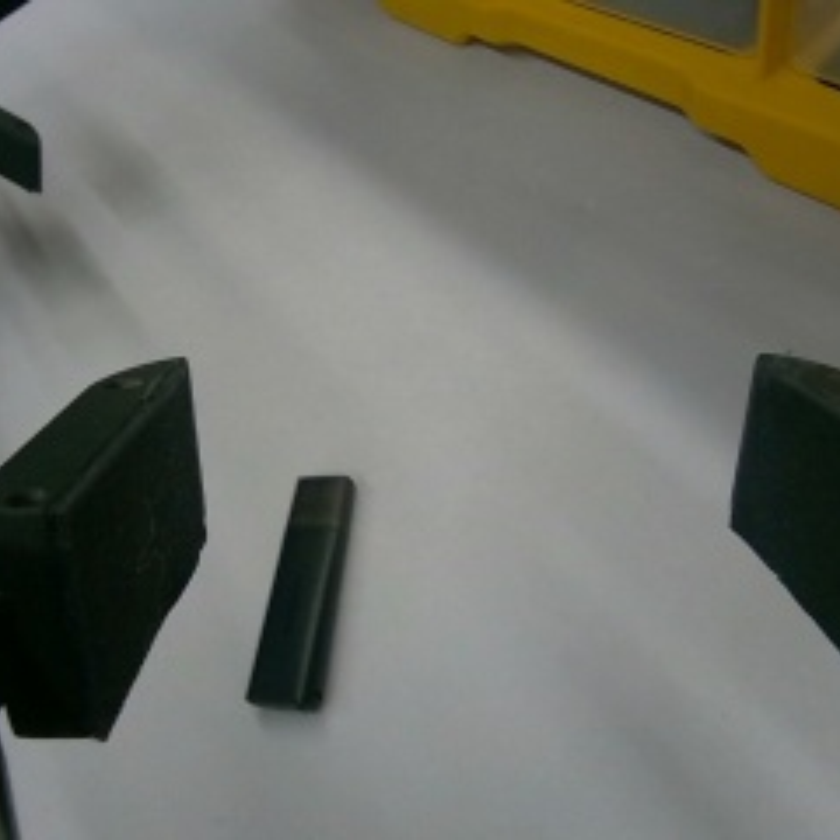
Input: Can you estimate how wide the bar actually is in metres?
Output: 0.016 metres
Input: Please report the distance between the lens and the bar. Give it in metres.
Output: 0.189 metres
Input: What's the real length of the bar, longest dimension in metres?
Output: 0.059 metres
